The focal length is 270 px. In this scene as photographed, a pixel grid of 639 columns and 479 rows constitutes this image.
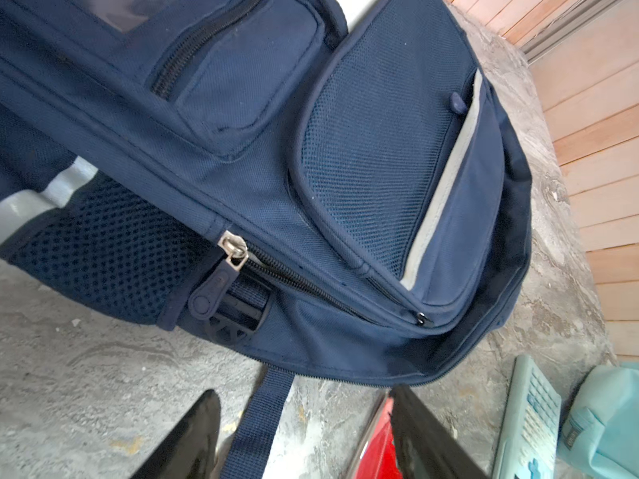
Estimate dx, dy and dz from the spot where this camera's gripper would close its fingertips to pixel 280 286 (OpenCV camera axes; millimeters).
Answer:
(-16, -29, 50)

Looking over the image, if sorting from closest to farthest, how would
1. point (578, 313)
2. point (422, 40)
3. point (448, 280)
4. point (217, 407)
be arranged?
point (217, 407) < point (448, 280) < point (422, 40) < point (578, 313)

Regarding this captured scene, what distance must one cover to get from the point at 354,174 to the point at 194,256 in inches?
3.71

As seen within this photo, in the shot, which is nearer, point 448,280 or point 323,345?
point 323,345

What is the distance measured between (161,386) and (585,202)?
2.732 ft

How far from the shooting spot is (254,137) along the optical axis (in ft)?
0.421

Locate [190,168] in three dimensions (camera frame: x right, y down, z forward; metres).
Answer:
(-0.054, -0.028, 0.110)

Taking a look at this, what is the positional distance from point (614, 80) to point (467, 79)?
1.908 ft

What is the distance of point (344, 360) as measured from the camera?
15.7 cm

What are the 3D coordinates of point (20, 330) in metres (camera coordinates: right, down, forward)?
(-0.147, 0.042, 0.123)

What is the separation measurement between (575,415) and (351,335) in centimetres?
36.5

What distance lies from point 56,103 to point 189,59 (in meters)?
0.050

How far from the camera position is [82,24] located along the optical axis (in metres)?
0.093

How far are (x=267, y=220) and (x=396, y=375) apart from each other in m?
0.122

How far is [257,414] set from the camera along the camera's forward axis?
169 mm

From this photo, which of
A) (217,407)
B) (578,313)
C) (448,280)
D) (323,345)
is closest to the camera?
(217,407)

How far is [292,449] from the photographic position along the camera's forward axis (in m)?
0.178

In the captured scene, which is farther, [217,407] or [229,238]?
[229,238]

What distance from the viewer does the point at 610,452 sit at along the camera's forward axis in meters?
0.317

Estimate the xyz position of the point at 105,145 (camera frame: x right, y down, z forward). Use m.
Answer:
(-0.082, -0.033, 0.099)

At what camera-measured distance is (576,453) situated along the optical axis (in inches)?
12.56

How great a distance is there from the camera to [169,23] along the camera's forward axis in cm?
11.0

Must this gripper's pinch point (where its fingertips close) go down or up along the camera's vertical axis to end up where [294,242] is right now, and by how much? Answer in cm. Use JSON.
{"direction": "up", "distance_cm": 5.1}

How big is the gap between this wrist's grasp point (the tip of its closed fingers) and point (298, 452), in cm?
12.1

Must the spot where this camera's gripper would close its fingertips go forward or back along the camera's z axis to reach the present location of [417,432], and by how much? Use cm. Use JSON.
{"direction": "back", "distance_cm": 2.1}

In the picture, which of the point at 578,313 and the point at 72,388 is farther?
the point at 578,313

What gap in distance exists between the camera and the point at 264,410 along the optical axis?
0.564 ft
